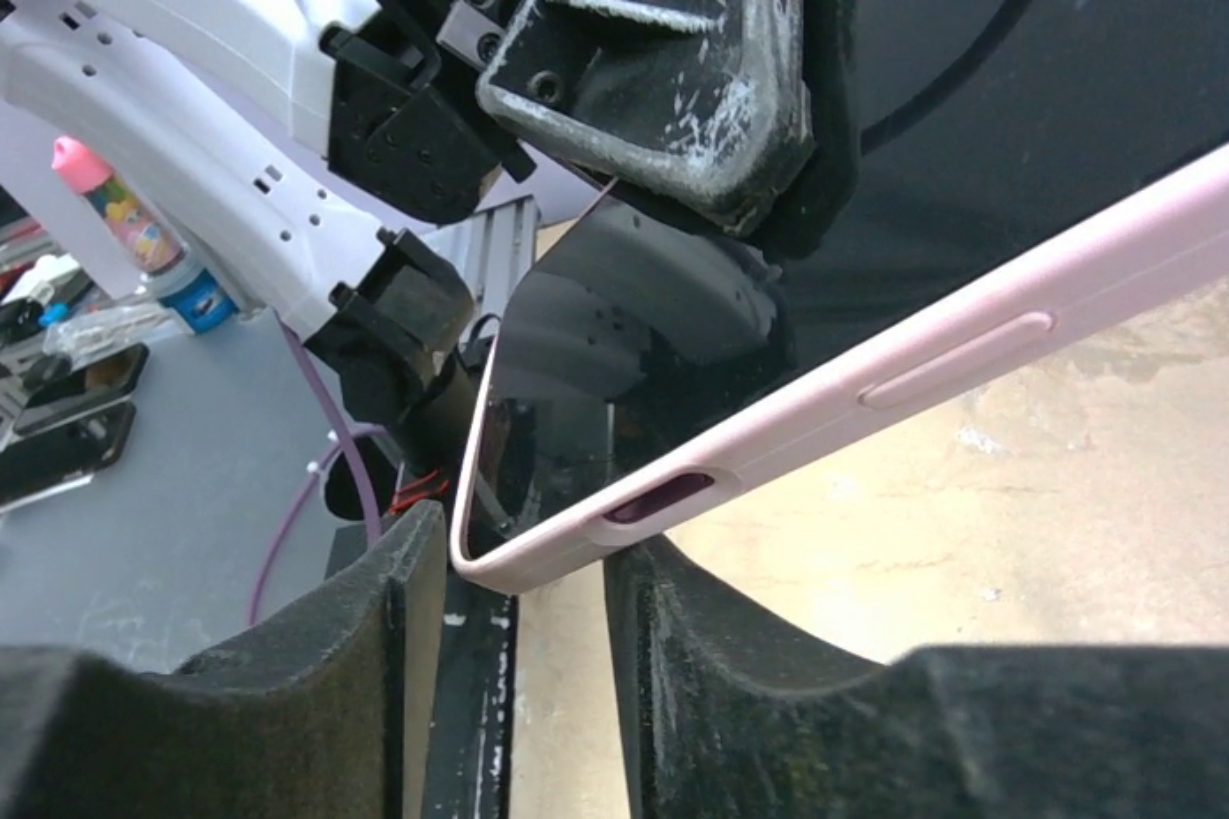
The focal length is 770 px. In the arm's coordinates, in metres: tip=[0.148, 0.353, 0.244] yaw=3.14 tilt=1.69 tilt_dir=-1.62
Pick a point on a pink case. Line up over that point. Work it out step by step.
Pink case: pixel (1180, 233)
Where the gripper would land: (523, 514)
Offset right in the image ≈ 0.082 m
Offset up in the image ≈ -0.041 m (measured parallel to the ground, though from here the point appears above the landing spot)
Image right, in the arm's axes = (cos(yaw), sin(yaw)) = (cos(3.14), sin(3.14)) = (-1.000, 0.002)
Image up, in the arm's axes = (-sin(yaw), cos(yaw)) = (-0.002, -1.000)
Move = offset right · image right + offset up · image up = 0.082 · (-1.000, 0.002) + (-0.041) · (-0.002, -1.000) = (-0.082, 0.041) m
Target = tip + move = (0.148, 0.353) + (-0.082, 0.041) = (0.066, 0.394) m
Distance to move = √((-0.082)² + 0.041²) = 0.092 m
Already lined up (within 0.02 m)? 0.092 ≥ 0.02, so no
